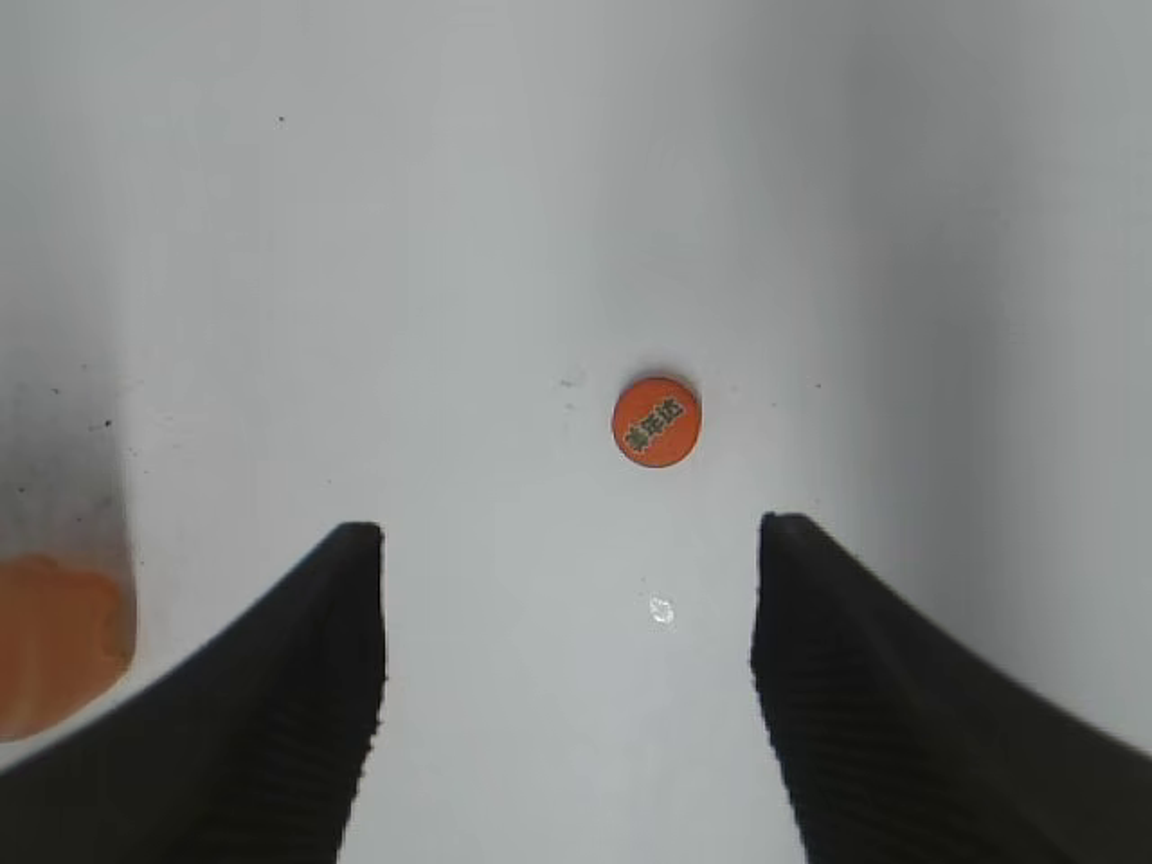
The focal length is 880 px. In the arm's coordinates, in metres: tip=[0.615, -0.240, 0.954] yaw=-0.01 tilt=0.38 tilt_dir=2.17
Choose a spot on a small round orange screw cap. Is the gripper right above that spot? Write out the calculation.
Small round orange screw cap: at (657, 418)
Going straight down, the gripper lands at: (674, 422)
Gap right in the picture: about -0.005 m
Gap up in the picture: about 0.001 m
Picture right, in the arm's axes = (cos(yaw), sin(yaw)) = (cos(-0.01), sin(-0.01)) = (1.000, -0.010)
Picture up, in the arm's axes = (-sin(yaw), cos(yaw)) = (0.010, 1.000)
Move = gap right * picture right + gap up * picture up = -0.005 * (1.000, -0.010) + 0.001 * (0.010, 1.000) = (-0.005, 0.001) m
Goal = tip + move = (0.615, -0.240) + (-0.005, 0.001) = (0.610, -0.239) m
Length of the move = sqrt((-0.005)^2 + 0.001^2) = 0.005 m
Lined up (within 0.02 m)? 0.005 < 0.02, so yes
